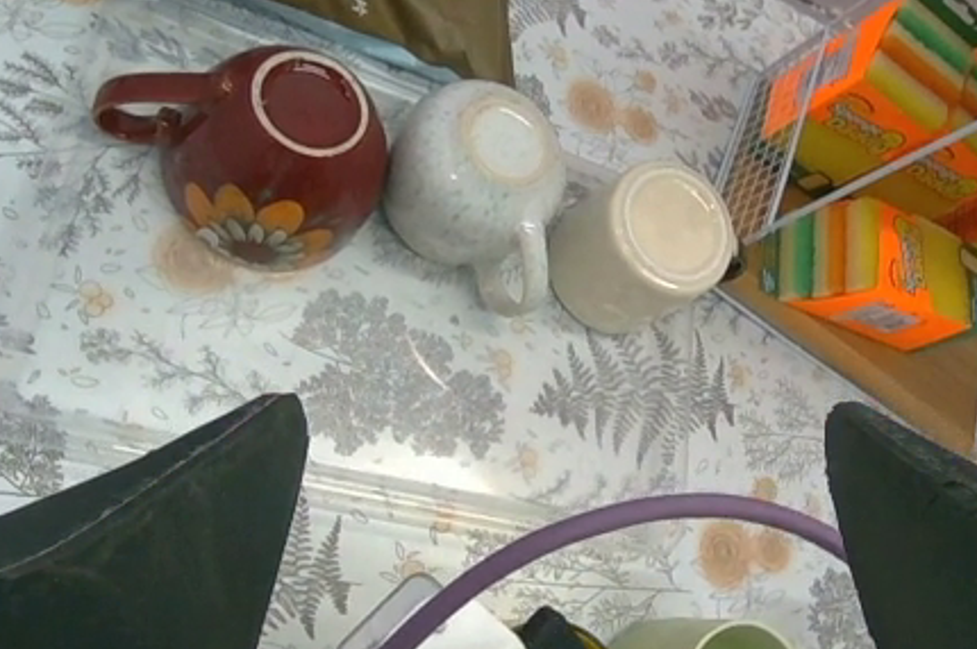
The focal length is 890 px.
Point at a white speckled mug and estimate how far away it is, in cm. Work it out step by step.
Location: (476, 180)
Opposite edges: (462, 263), (493, 84)
Size in the image = sqrt((493 - 462)^2 + (263 - 84)^2) = 182 px
Physical size ≈ 9.7 cm
Distance from the camera = focal length * physical size / size in the image = 890 * 9.7 / 182 = 47.4 cm
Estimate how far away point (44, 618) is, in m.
0.08
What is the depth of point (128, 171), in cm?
45.0
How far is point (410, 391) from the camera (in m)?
0.50
